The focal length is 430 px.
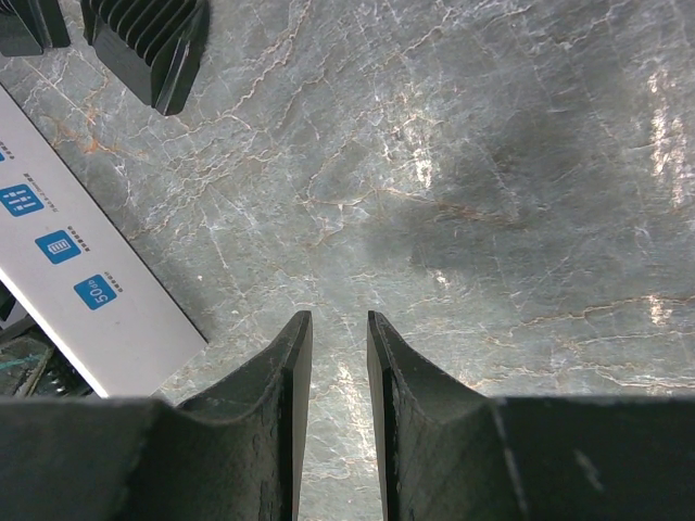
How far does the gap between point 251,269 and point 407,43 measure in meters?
0.12

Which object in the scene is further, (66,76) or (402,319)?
(66,76)

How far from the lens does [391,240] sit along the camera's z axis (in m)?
0.17

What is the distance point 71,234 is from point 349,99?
0.17m

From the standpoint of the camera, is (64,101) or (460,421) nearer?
(460,421)

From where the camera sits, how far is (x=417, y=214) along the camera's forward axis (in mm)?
155

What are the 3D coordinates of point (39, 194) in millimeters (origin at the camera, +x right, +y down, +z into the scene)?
(-158, -35, 217)

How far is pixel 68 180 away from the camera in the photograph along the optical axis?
23.2 cm

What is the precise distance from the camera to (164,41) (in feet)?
0.52

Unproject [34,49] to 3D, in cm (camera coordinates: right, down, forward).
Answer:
(-14.2, -9.7, 19.2)

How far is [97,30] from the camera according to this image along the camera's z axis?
0.17m

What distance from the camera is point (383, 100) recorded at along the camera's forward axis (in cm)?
14.2

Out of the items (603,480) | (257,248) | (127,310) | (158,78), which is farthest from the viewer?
(127,310)

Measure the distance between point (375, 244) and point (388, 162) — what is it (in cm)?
3.4

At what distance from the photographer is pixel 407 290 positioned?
171 millimetres

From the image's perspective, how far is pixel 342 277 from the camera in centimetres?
18.3

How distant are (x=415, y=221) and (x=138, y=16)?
0.422 feet
